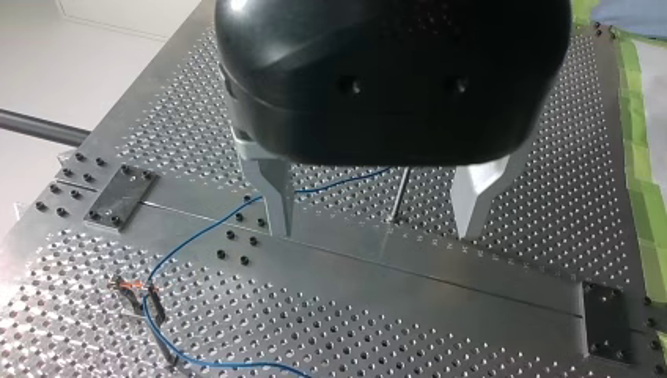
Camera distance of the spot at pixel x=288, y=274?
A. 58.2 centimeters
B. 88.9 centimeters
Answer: A
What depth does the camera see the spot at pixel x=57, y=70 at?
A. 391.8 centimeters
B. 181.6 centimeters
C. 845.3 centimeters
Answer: B
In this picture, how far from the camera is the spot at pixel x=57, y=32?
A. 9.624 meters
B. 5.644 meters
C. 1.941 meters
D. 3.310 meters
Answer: C
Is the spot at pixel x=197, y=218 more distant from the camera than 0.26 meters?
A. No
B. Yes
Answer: B
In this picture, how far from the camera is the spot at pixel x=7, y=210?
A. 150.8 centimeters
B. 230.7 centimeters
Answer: A
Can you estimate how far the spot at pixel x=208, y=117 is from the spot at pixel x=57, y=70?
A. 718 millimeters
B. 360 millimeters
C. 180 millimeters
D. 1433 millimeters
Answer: D
